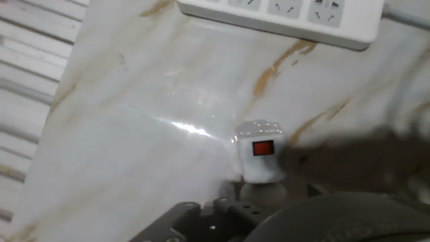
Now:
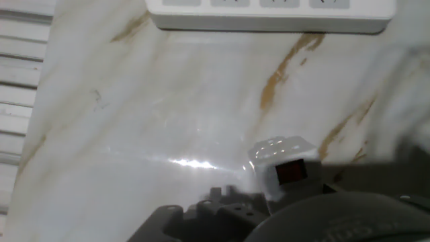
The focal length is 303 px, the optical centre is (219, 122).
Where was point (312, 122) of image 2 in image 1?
[291, 113]
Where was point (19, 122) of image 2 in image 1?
[55, 70]
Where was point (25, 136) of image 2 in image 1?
[59, 82]
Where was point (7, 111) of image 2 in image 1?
[46, 59]
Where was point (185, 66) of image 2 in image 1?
[198, 49]
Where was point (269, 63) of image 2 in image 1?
[267, 59]
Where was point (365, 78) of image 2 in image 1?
[342, 86]
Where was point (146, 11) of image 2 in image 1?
out of view
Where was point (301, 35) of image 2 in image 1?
[297, 41]
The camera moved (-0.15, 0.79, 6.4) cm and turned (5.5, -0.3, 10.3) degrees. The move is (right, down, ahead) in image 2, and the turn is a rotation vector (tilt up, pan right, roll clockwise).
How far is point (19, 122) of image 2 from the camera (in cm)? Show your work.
Match in image 1: (55, 70)
Lens distortion: small
Corrected for the turn = (55, 70) rotated by (-5.5, 0.3, -10.3) degrees = (54, 129)
Shift in x = 54 - 19 = 35 px
Pixels from centre = 54 - 219 = -165 px
Depth = (focal length × move right - pixels from centre × move ahead) / shift = (303 × (-0.15) - (-165) × 6.4) / 35 = (-45.45 - (-1056)) / 35 = 1010.55 / 35 = 28.9 cm
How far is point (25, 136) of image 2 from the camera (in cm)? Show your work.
Match in image 1: (59, 82)
Lens distortion: small
Corrected for the turn = (59, 82) rotated by (-5.5, 0.3, -10.3) degrees = (60, 140)
Shift in x = 60 - 25 = 35 px
Pixels from centre = 60 - 219 = -159 px
Depth = (focal length × move right - pixels from centre × move ahead) / shift = (303 × (-0.15) - (-159) × 6.4) / 35 = (-45.45 - (-1017.6)) / 35 = 972.15 / 35 = 27.8 cm
